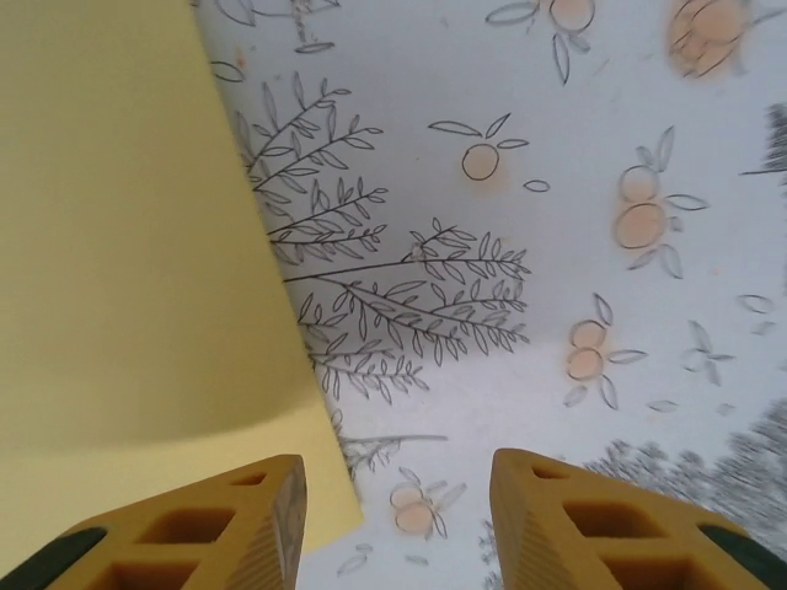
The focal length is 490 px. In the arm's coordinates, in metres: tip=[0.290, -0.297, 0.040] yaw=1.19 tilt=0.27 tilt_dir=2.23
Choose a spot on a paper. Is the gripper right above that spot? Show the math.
Paper: at (123, 271)
Going straight down, the gripper lands at: (381, 410)
Gap right in the picture ≈ -0.056 m
Gap up in the picture ≈ 0.038 m
Picture right, in the arm's axes = (cos(yaw), sin(yaw)) = (cos(1.19), sin(1.19)) = (0.372, 0.928)
Picture up, in the arm's axes = (-sin(yaw), cos(yaw)) = (-0.928, 0.372)
Move = gap right · picture right + gap up · picture up = -0.056 · (0.372, 0.928) + 0.038 · (-0.928, 0.372) = (-0.056, -0.038) m
Goal = tip + move = (0.290, -0.297) + (-0.056, -0.038) = (0.234, -0.335) m
Distance to move = √((-0.056)² + (-0.038)²) = 0.068 m
Lined up (within 0.02 m)? 0.068 ≥ 0.02, so no
